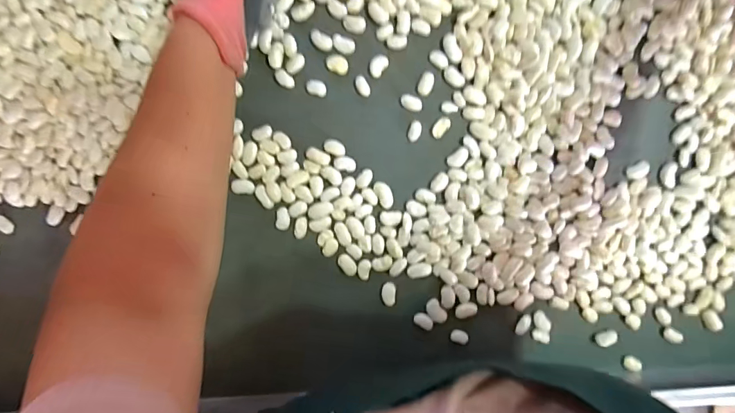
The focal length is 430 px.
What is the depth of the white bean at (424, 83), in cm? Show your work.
Endpoints: (431, 72), (421, 95)
Real size ≈ 2.4 cm
Apparent size = √((431 - 421)² + (95 - 72)²) = 25 px
Depth = focal length · real size / apparent size = 430 · 2.4 / 25 = 41.3 cm
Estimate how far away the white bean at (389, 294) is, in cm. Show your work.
Endpoints: (389, 281), (387, 306)
Real size ≈ 2.5 cm
Apparent size = √((389 - 387)² + (306 - 281)²) = 25 px
Depth = focal length · real size / apparent size = 430 · 2.5 / 25 = 43.0 cm
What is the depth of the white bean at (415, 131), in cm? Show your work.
Endpoints: (418, 120), (410, 142)
Real size ≈ 2.2 cm
Apparent size = √((418 - 410)² + (142 - 120)²) = 23 px
Depth = focal length · real size / apparent size = 430 · 2.2 / 23 = 41.1 cm
